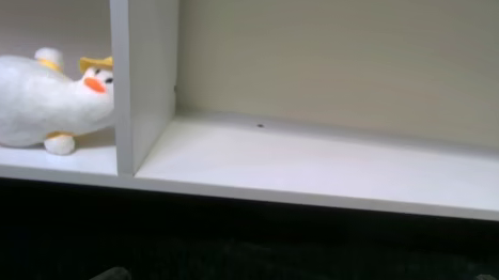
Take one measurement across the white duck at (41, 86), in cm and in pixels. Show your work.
Actual size ~ 8.7 cm
Edge pixels: (41, 49), (41, 142)
Apparent size = 142 - 49 = 93 px
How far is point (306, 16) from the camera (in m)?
0.44
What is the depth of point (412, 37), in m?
0.46
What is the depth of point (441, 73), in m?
0.48
